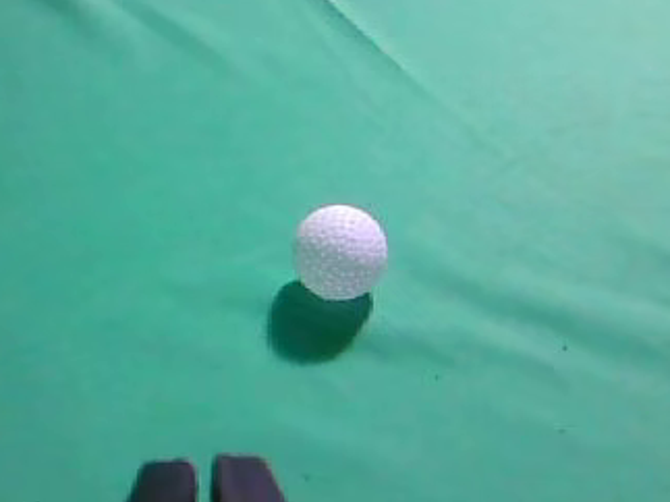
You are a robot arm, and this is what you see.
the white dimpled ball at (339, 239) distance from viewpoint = 41.8 centimetres
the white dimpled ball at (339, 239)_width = 3.7 centimetres
